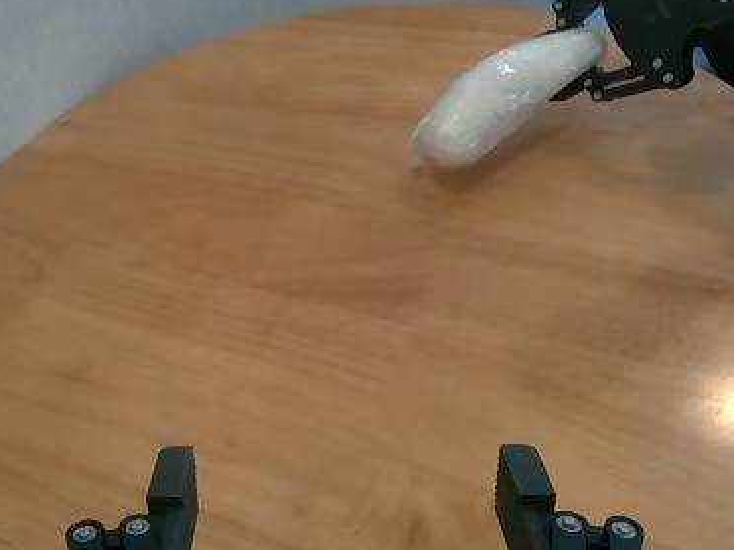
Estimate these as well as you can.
**Give me the range from the camera to the spot at pixel <127, 462>. In cm, please. Number only.**
39.9

**How far from the camera would you say the spot at pixel <539, 533> is? In cm, please. Number only.**
14.8

**Could you estimate how far the spot at pixel <277, 420> is from the camera? In cm, please. Number only.**
40.5

**Tell me the distance between the spot at pixel <127, 462> and the spot at pixel <24, 117>. In cm, please. Number only.**
31.8

